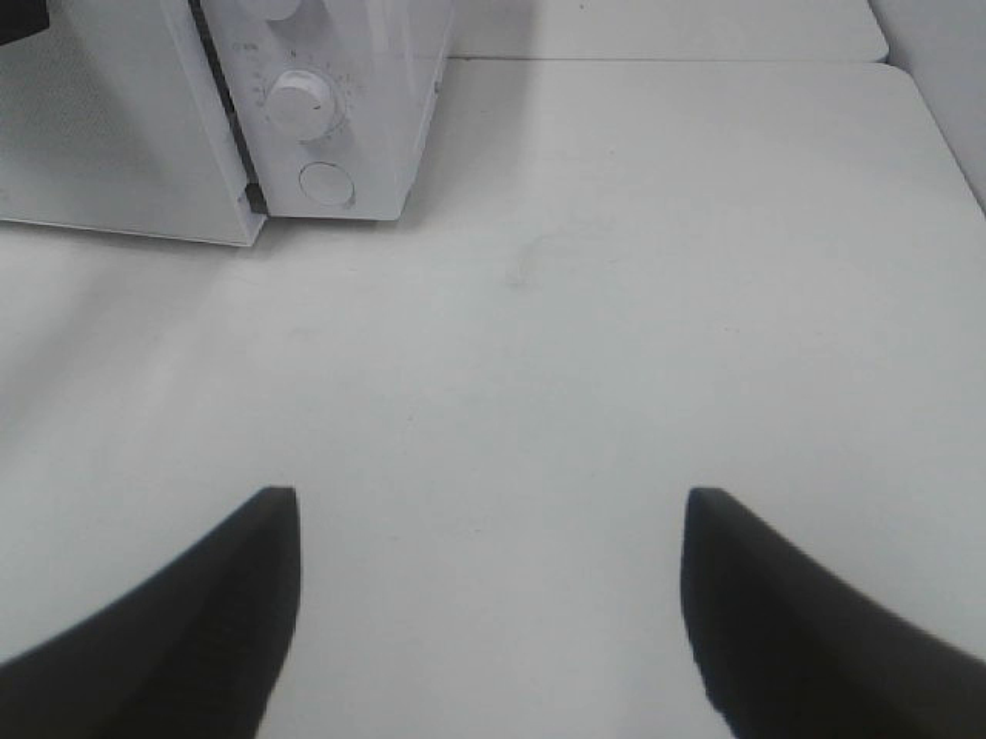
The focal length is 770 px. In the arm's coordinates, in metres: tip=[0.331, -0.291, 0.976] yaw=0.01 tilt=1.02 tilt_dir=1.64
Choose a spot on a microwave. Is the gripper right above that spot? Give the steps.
Microwave: at (378, 93)
Where the gripper would land: below the picture
Gap right in the picture ≈ -0.076 m
Gap up in the picture ≈ 0.345 m
Picture right, in the arm's axes = (cos(yaw), sin(yaw)) = (cos(0.01), sin(0.01)) = (1.000, 0.010)
Picture up, in the arm's axes = (-sin(yaw), cos(yaw)) = (-0.010, 1.000)
Move = gap right · picture right + gap up · picture up = -0.076 · (1.000, 0.010) + 0.345 · (-0.010, 1.000) = (-0.079, 0.344) m
Goal = tip + move = (0.331, -0.291) + (-0.079, 0.344) = (0.252, 0.053) m
Distance to move = √((-0.079)² + 0.344²) = 0.353 m
Lined up (within 0.02 m)? 0.353 ≥ 0.02, so no
